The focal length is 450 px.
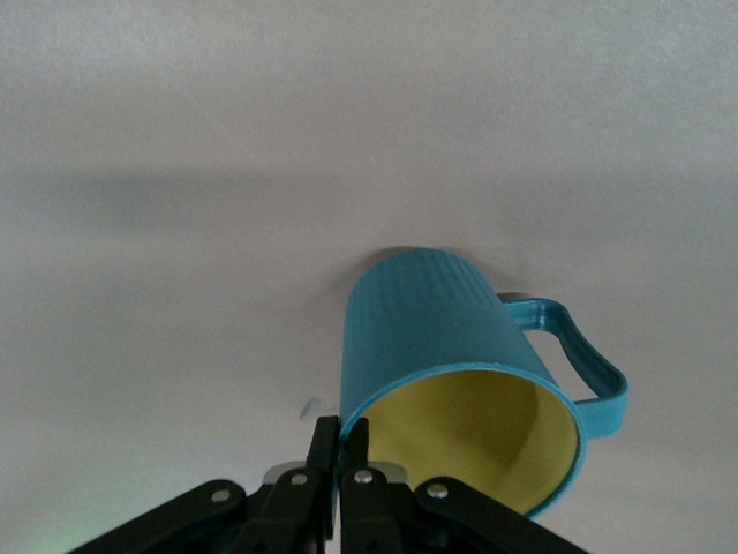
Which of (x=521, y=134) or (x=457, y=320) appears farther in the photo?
(x=521, y=134)

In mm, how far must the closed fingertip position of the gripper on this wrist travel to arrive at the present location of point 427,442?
52

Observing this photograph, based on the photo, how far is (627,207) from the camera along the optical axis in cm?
21.3

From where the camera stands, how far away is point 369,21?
19.2 cm

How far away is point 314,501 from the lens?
108 mm

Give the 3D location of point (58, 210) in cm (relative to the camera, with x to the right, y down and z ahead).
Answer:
(-16.8, -3.7, 23.7)

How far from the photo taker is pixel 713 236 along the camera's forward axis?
8.48 inches

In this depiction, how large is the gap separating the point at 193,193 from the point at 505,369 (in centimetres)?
17.7

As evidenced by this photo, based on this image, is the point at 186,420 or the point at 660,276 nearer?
the point at 660,276

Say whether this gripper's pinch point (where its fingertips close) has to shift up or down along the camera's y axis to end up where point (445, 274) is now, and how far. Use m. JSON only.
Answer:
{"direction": "up", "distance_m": 0.062}

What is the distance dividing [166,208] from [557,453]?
21.2 centimetres

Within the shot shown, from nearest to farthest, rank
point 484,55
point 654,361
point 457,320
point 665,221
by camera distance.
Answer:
1. point 457,320
2. point 484,55
3. point 665,221
4. point 654,361

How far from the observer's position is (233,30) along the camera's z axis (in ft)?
0.647

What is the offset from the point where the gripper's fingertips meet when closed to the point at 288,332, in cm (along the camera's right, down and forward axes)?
(-3.6, -2.9, 8.8)

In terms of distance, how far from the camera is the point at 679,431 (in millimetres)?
252

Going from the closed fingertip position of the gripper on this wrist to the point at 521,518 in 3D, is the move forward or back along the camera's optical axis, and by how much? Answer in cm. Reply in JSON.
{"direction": "back", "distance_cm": 6.6}

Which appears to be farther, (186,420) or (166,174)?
(186,420)

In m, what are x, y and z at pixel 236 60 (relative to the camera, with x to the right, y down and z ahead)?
(-0.061, -0.099, 0.201)

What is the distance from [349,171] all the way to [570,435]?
14.6cm

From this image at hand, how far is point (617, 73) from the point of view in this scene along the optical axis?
19.4cm

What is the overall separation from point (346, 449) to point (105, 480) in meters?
0.266

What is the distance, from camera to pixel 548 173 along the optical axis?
20.9cm

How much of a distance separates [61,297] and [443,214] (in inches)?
8.80

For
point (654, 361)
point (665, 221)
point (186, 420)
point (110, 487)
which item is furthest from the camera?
point (110, 487)

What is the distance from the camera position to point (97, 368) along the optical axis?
27.5cm

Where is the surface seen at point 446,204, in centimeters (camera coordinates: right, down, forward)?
(3.6, -3.6, 21.7)

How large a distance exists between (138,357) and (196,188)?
115mm
